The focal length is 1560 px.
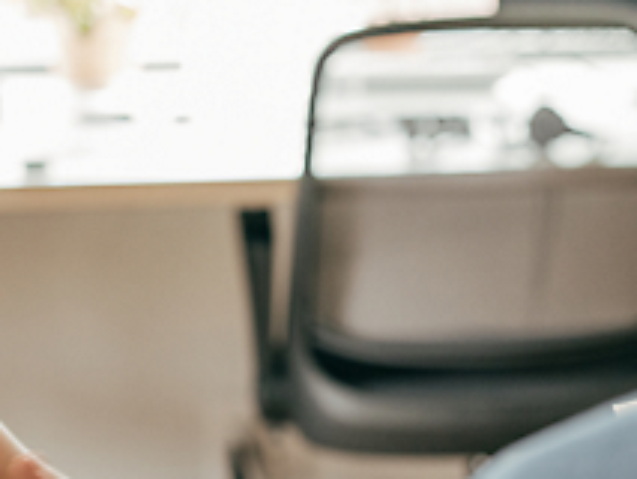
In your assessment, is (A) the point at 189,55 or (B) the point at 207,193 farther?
(A) the point at 189,55

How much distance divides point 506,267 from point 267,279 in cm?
38

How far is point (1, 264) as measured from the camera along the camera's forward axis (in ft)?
8.66

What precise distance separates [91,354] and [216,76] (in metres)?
0.68

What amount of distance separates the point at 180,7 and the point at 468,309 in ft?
4.89

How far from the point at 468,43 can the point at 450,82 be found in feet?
0.32

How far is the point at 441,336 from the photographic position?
6.22 ft

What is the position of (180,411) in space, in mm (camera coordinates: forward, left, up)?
(2739, 241, -298)

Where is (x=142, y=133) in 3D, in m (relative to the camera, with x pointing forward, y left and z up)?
(2.66, 0.30, 0.18)

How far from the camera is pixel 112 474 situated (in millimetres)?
2770

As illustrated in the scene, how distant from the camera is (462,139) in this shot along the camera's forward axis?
2.46 metres

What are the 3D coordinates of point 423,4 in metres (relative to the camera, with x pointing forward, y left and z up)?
(2.92, -0.20, 0.44)

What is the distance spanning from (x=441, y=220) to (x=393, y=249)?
7cm

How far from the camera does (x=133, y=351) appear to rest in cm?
270

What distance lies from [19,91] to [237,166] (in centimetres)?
48

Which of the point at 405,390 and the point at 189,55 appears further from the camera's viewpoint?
the point at 189,55

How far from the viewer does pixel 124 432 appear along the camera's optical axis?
108 inches

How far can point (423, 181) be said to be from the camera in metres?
1.83

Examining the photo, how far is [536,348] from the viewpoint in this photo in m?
1.91

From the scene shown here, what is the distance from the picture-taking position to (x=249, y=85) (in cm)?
307
